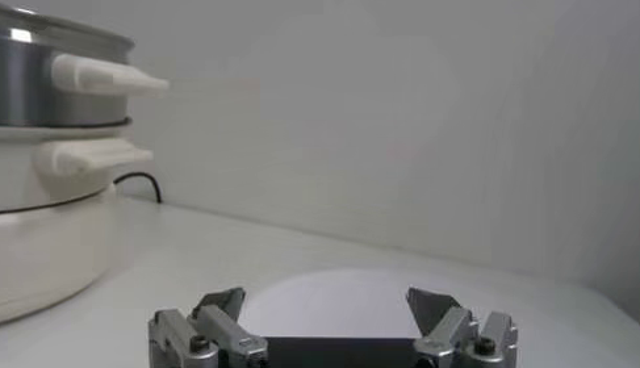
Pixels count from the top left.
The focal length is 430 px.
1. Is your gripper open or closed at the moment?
It's open.
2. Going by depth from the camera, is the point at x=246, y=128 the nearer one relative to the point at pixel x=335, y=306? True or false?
false
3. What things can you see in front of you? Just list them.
A stacked pot or steamer, a black cord, a round white shape, a white surface and a wall.
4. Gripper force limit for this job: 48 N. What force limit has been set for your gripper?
48 N.
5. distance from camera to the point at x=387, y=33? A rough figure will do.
587 millimeters from the camera.
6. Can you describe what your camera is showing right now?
I see a white surface against a plain, pale wall, with a stacked pot or steamer with pale handles on the left. A black cord runs behind it, and a flat, round white shape lies on the surface ahead. My metal gripper fingers show at the bottom of the view.
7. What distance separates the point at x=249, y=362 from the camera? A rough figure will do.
The point at x=249, y=362 sits about 139 millimeters away.
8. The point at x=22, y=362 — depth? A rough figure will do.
Estimated at 276 millimeters.
